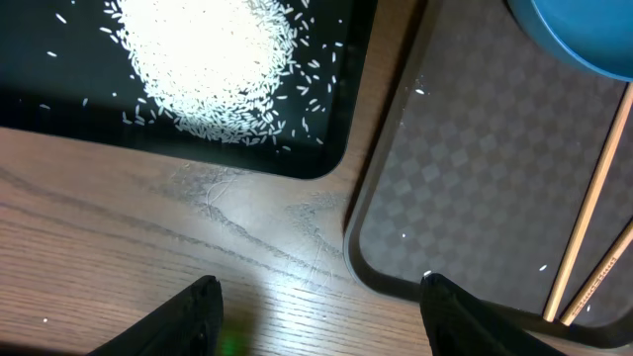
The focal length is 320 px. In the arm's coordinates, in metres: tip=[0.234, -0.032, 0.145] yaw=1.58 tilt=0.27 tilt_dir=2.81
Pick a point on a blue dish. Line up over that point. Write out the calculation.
Blue dish: pixel (581, 29)
Going straight down, the gripper lands at: (298, 181)
Error right in the image: about 0.208 m
Error up in the image: about 0.116 m
Image right, in the arm's axes = (cos(yaw), sin(yaw)) = (cos(1.58), sin(1.58)) = (-0.009, 1.000)
Image up, in the arm's axes = (-sin(yaw), cos(yaw)) = (-1.000, -0.009)
Move = error right * image right + error up * image up = 0.208 * (-0.009, 1.000) + 0.116 * (-1.000, -0.009) = (-0.118, 0.207) m
Goal = tip + move = (0.234, -0.032) + (-0.118, 0.207) = (0.116, 0.175) m
Length of the move = sqrt((-0.118)^2 + 0.207^2) = 0.238 m
Already lined up (within 0.02 m)? 0.238 >= 0.02, so no
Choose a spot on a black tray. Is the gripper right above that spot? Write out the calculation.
Black tray: pixel (89, 72)
Going straight down, the gripper lands at: (298, 181)
Error right in the image: about -0.143 m
Error up in the image: about 0.079 m
Image right, in the arm's axes = (cos(yaw), sin(yaw)) = (cos(1.58), sin(1.58)) = (-0.009, 1.000)
Image up, in the arm's axes = (-sin(yaw), cos(yaw)) = (-1.000, -0.009)
Move = error right * image right + error up * image up = -0.143 * (-0.009, 1.000) + 0.079 * (-1.000, -0.009) = (-0.078, -0.144) m
Goal = tip + move = (0.234, -0.032) + (-0.078, -0.144) = (0.156, -0.176) m
Length of the move = sqrt((-0.078)^2 + (-0.144)^2) = 0.164 m
Lined up (within 0.02 m)? 0.164 >= 0.02, so no
